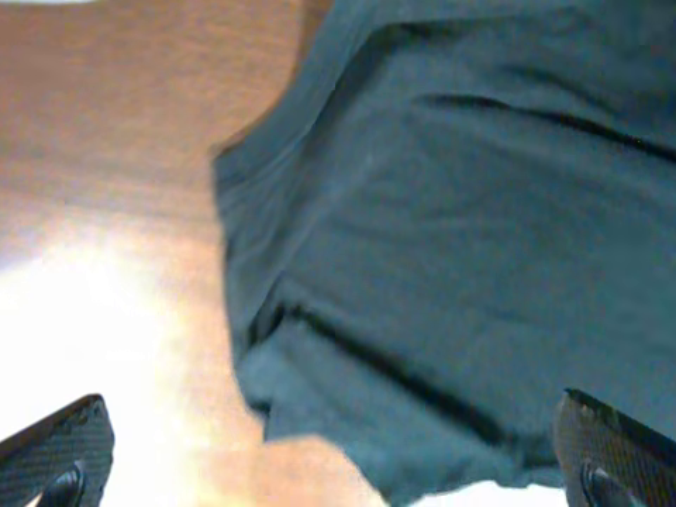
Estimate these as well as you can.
[request] Give me the direct distance from the surface at (x=662, y=213) to the surface at (x=599, y=449). [m]
[reply] 0.273
[request] Is the surface at (x=599, y=449) more in the foreground than the surface at (x=300, y=58)? Yes or no?
[reply] yes
[request] Depth of the surface at (x=23, y=189) from the viewer in m?
[reply] 0.299
[request] camera to the surface at (x=433, y=328) distance pls
[m]
[reply] 0.318
[request] what's the real distance the surface at (x=23, y=189) to the surface at (x=141, y=347)
[m]
[reply] 0.132
[request] How far away from the viewer does the surface at (x=424, y=286) sit in m?
[reply] 0.310
[request] Distance, the surface at (x=300, y=58) to the surface at (x=424, y=286) in m?
[reply] 0.165
[request] What's the depth of the surface at (x=141, y=347) in this frame in m?
[reply] 0.332
